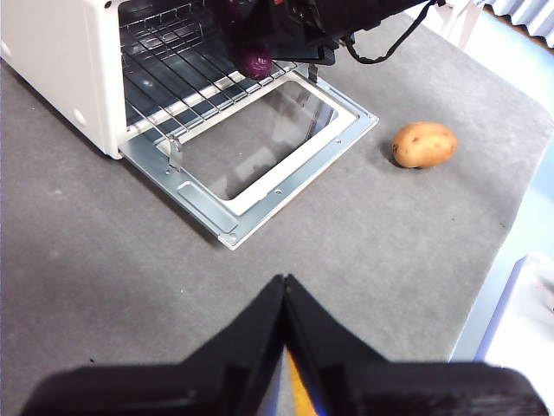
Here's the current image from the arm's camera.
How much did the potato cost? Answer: The photo can't show what the potato cost.
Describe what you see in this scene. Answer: A white toaster oven sits on a grey surface with its door folded down and its wire rack showing. A black gripper at the top holds something dark purple over the open door, and a potato lies off to the right. Another dark gripper is blurred at the bottom edge, and part of a pale object shows at the lower right.
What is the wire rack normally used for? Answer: It holds food up inside the oven so that heat can reach it while it cooks.
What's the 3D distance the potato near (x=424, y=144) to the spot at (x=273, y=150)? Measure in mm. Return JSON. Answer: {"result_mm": 202}
